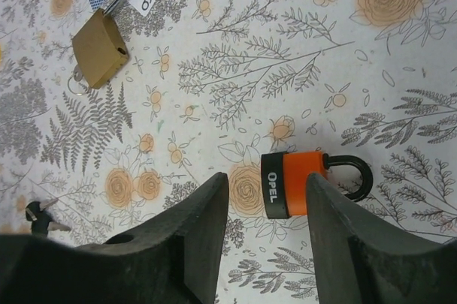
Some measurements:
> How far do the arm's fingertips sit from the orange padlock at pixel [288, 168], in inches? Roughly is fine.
3 in.
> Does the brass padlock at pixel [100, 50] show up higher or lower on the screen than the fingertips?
Higher.
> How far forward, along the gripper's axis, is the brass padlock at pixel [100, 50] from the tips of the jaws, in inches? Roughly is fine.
7 in.
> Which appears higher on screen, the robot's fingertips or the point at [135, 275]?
The robot's fingertips.
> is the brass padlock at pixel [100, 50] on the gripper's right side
No.
